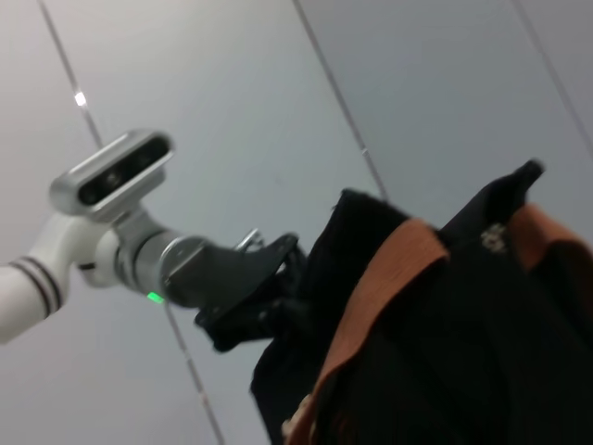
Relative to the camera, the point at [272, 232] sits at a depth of 87.9 cm.
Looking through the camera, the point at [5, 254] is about 75.6 cm away.
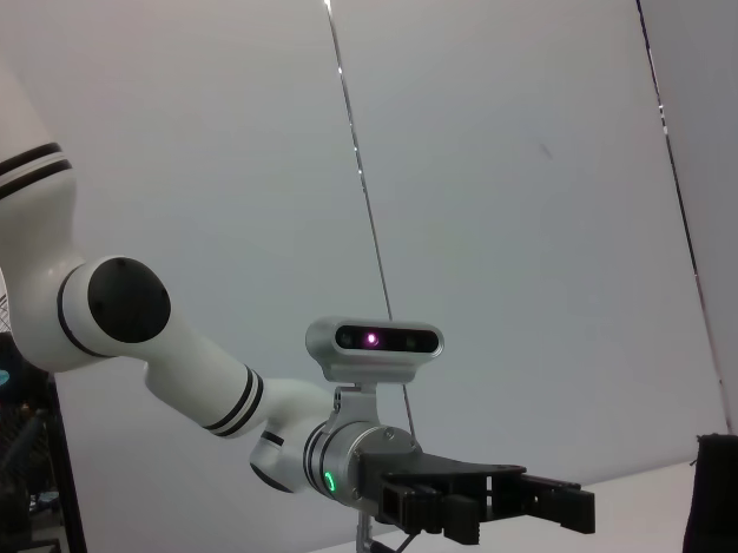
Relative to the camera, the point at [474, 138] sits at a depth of 89.2 cm.
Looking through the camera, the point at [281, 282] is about 86.0 cm away.
